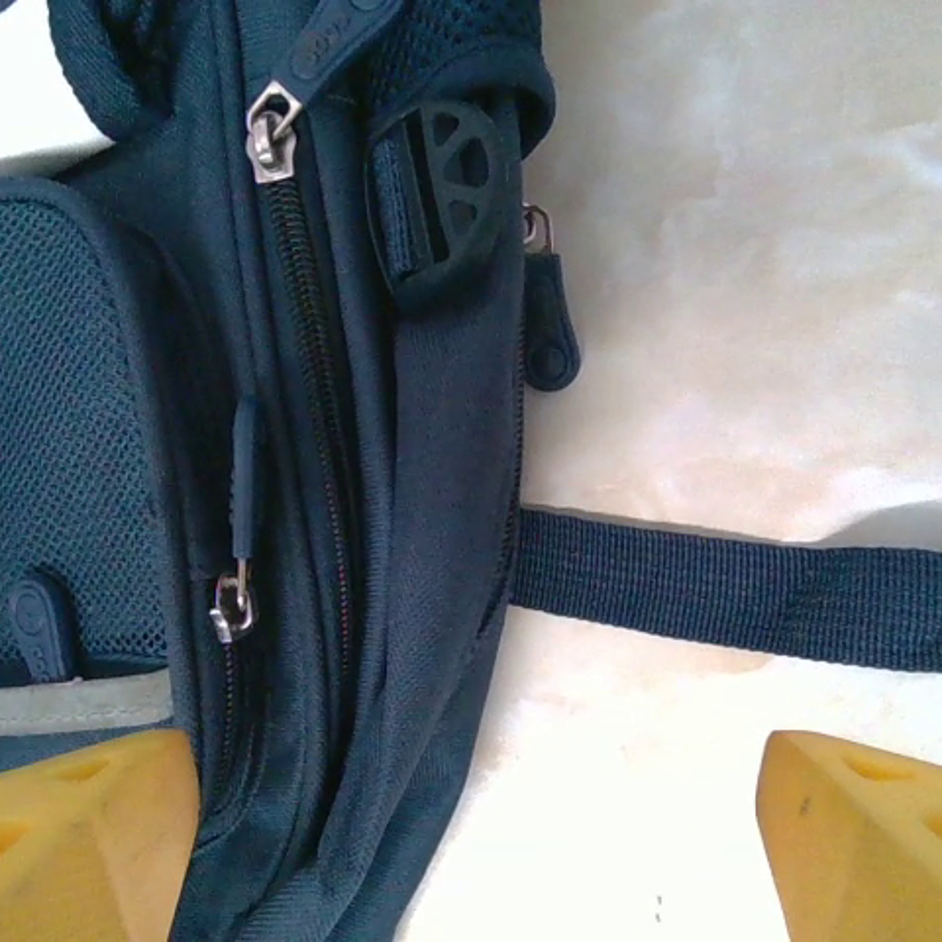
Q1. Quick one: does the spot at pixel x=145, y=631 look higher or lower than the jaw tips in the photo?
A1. In the photo, the spot at pixel x=145, y=631 appears higher than the jaw tips.

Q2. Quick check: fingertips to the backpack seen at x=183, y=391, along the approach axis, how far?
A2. Still 2.7 inches.

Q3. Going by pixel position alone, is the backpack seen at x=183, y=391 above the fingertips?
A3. Yes.

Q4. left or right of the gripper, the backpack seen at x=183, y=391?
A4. For the backpack seen at x=183, y=391, it's left.

